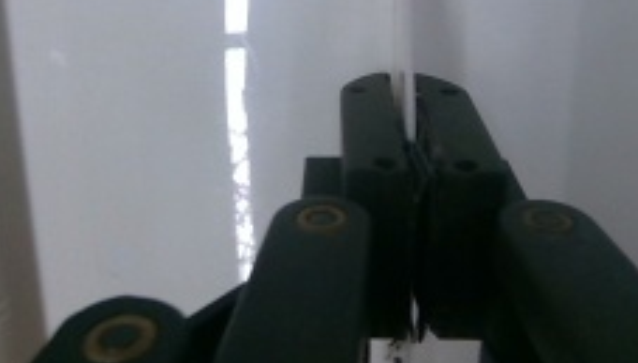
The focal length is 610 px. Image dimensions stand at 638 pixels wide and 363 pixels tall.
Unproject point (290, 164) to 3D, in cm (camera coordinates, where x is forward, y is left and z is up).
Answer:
(17.8, 0.8, 0.5)

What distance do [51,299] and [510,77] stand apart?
0.155 m

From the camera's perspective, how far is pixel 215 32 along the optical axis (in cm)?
17.2

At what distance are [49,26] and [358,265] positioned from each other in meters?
0.145

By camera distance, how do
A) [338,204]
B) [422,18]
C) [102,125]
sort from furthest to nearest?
[102,125] > [422,18] > [338,204]

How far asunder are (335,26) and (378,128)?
0.247 ft

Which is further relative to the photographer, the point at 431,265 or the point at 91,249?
the point at 91,249

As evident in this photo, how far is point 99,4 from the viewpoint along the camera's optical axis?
175 millimetres

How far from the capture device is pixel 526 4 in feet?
0.521

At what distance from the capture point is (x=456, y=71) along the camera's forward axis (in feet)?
0.543

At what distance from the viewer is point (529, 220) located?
0.080 m

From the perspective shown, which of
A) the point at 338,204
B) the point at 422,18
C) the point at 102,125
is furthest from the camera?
the point at 102,125

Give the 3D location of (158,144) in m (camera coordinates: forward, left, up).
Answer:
(0.183, 0.047, 0.011)

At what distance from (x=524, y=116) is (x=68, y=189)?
5.36 inches

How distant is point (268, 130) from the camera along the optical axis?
177 millimetres

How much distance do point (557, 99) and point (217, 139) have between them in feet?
0.320

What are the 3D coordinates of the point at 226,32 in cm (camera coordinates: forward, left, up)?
(17.2, 2.6, 4.2)

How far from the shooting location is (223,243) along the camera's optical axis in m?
0.187

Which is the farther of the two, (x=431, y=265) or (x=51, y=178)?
(x=51, y=178)

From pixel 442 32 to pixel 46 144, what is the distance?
0.398ft

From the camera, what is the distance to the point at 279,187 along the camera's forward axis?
0.592 ft

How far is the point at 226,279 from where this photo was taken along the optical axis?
189 millimetres
